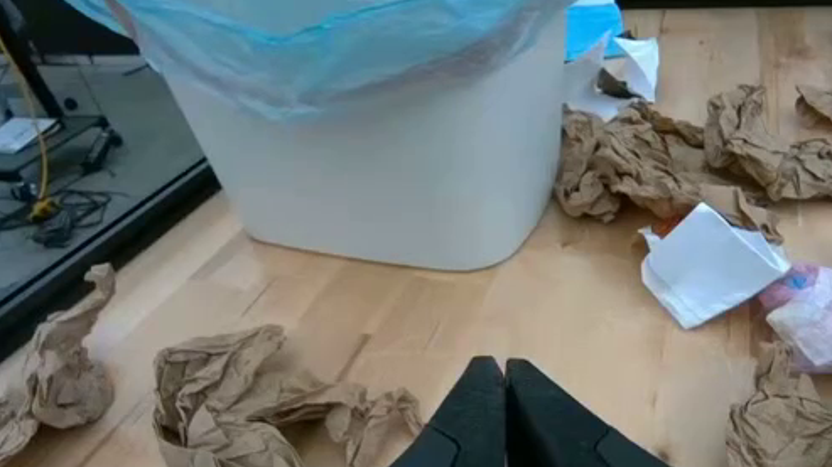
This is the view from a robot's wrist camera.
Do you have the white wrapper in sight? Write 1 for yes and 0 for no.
1
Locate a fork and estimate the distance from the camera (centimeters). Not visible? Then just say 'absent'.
absent
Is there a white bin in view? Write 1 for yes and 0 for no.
1
